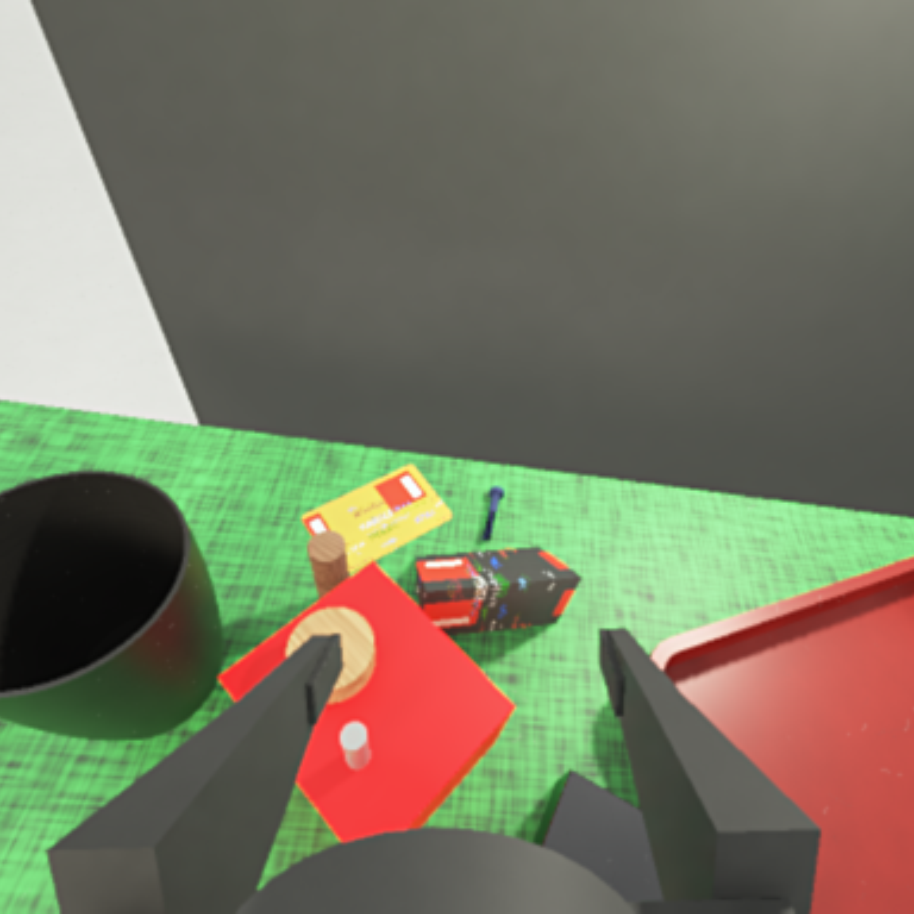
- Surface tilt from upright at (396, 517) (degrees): 90 deg
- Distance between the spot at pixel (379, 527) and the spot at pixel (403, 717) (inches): 6 inches
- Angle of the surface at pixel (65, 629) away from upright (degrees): 10 deg
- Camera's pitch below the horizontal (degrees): 51 deg
